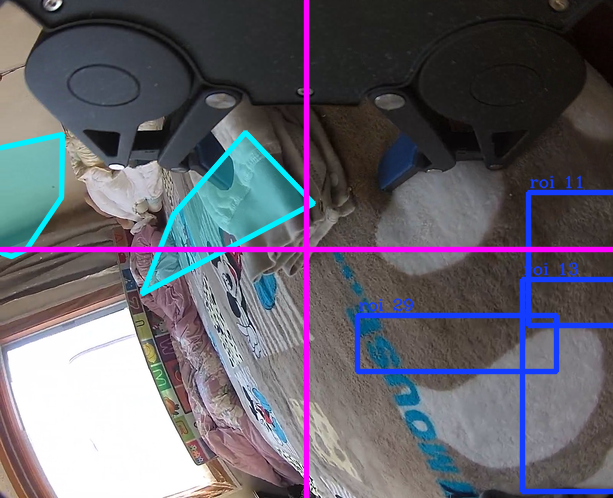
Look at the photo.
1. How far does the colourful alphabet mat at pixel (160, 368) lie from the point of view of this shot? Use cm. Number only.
149.9
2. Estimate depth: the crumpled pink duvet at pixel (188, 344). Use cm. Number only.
135.2
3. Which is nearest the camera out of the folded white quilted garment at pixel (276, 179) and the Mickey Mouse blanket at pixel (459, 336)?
Mickey Mouse blanket
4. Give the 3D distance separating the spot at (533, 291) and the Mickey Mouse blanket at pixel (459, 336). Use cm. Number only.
4.8
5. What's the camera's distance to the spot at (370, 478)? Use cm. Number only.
26.2
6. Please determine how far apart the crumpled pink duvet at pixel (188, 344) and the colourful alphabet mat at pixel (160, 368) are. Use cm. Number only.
39.7
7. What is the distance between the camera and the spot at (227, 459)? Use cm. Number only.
124.1
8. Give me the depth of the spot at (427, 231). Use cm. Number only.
12.6
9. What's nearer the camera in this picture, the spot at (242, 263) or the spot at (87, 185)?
spot at (242, 263)
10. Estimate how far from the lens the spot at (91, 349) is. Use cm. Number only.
137.8
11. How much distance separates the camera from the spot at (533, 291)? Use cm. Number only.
8.5
